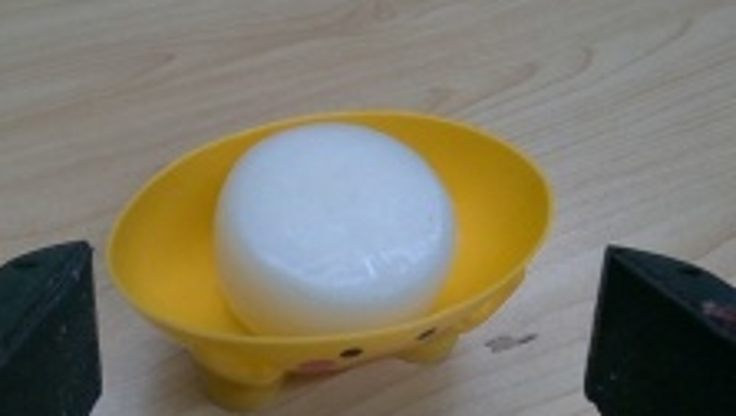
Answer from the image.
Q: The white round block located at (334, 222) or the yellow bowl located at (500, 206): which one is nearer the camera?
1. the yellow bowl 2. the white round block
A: 2. the white round block
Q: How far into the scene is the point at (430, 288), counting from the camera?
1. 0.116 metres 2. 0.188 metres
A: 2. 0.188 metres
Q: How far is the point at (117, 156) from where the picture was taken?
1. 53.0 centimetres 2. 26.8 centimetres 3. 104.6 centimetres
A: 2. 26.8 centimetres
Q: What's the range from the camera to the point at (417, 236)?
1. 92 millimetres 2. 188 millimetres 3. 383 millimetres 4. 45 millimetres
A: 2. 188 millimetres
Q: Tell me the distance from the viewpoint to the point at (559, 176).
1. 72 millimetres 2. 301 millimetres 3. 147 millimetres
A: 2. 301 millimetres
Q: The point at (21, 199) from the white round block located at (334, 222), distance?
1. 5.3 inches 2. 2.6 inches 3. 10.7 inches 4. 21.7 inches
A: 1. 5.3 inches
